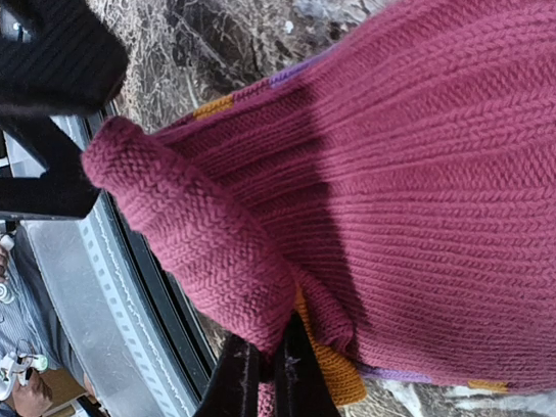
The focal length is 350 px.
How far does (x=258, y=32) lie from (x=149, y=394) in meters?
0.273

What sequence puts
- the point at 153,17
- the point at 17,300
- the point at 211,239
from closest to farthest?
the point at 211,239 < the point at 153,17 < the point at 17,300

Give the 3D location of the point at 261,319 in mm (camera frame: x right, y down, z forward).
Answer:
(-3, 23, 69)

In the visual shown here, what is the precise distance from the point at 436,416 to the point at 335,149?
0.080 meters

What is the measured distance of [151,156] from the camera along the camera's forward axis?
0.201 feet

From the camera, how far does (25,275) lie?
0.747m

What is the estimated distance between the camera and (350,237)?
7.7 centimetres

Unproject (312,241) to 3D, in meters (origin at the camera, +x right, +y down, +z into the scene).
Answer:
(0.008, 0.008, 0.084)

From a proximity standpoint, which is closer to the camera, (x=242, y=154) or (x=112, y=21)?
(x=242, y=154)

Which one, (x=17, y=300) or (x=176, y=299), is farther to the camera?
(x=17, y=300)

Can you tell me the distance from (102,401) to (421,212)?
0.626 m

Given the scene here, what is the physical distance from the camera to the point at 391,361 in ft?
0.257

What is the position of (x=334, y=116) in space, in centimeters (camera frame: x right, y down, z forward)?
(1.2, -1.9, 7.1)

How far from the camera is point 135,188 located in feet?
0.202

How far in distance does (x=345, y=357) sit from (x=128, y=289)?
15.8 centimetres

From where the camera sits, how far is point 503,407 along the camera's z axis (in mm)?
67

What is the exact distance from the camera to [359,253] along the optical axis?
7.6cm

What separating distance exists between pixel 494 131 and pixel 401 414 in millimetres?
86

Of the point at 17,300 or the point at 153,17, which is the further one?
the point at 17,300

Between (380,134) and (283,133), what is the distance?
0.024 metres

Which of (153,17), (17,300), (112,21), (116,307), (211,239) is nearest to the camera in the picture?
(211,239)

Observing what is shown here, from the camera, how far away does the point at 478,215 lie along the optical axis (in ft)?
0.178

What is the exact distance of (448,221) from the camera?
5.9cm
